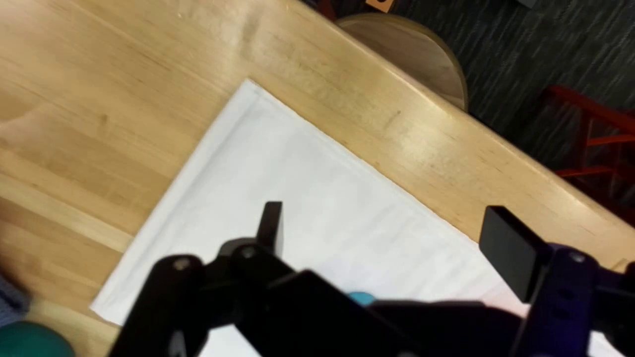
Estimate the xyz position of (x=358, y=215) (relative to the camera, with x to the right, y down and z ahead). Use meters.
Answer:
(0.038, 0.034, 0.333)

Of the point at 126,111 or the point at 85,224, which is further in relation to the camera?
the point at 85,224

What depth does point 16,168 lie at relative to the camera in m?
0.324

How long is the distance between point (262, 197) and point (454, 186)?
0.171 meters

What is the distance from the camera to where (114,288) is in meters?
0.376

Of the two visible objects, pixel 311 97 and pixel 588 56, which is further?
pixel 588 56

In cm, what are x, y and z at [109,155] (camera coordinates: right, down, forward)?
(-18.2, -2.0, 31.7)

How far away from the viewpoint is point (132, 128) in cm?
30.7

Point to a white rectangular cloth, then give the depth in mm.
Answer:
(317,183), 322 mm

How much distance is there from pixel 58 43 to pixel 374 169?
269 millimetres

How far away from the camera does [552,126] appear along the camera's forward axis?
1.347 m

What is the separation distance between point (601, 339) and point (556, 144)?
120.2 centimetres

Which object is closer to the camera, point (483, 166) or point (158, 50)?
point (158, 50)

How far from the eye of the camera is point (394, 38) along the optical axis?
59.0 cm

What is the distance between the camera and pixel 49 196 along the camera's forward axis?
13.19 inches

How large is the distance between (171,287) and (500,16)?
1403mm

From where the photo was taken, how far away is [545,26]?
121.4 cm

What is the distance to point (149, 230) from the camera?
13.58 inches
